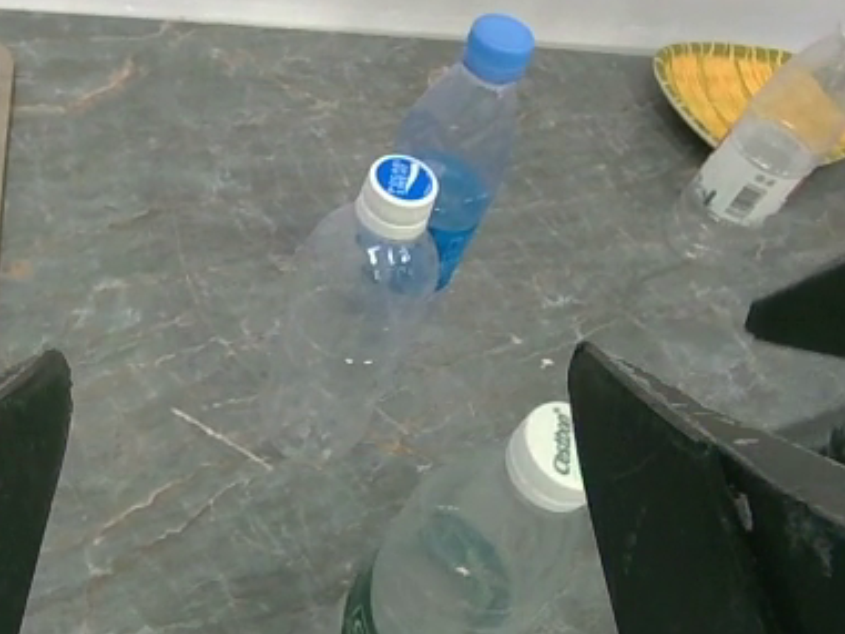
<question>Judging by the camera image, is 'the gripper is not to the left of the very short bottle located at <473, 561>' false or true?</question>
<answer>False</answer>
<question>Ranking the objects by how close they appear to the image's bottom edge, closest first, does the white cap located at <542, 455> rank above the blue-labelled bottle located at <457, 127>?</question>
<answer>Yes</answer>
